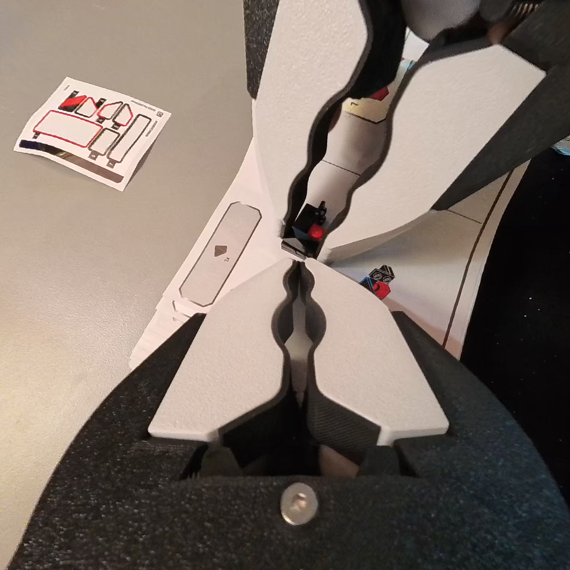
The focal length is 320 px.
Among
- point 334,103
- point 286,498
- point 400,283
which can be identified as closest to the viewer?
point 286,498

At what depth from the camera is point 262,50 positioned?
0.092 metres

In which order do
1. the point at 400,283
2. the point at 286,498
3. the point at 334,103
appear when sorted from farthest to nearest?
the point at 400,283 > the point at 334,103 > the point at 286,498

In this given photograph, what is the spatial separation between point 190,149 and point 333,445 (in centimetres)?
15.9

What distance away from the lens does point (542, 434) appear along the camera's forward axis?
0.585 feet

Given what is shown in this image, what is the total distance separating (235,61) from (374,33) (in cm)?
13.8

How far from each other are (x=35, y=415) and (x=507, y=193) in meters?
0.234

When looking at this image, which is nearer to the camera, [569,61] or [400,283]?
[569,61]

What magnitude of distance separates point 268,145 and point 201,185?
0.218ft

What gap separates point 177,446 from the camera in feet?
0.209

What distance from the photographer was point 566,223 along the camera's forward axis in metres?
0.195

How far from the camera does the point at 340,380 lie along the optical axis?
0.074 meters

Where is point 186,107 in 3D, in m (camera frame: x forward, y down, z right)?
(0.178, -0.099, -0.054)

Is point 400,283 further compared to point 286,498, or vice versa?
point 400,283

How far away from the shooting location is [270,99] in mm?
100

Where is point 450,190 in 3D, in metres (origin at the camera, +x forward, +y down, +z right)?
(0.092, -0.028, 0.049)

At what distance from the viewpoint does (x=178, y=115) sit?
17.7 centimetres

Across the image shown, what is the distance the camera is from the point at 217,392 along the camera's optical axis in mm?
73

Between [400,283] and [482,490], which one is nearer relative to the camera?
[482,490]

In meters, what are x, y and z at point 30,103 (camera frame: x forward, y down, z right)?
(0.181, -0.100, -0.139)

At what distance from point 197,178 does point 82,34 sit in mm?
124

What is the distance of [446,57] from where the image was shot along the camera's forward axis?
0.074 metres

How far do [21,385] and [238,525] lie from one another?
0.139 meters
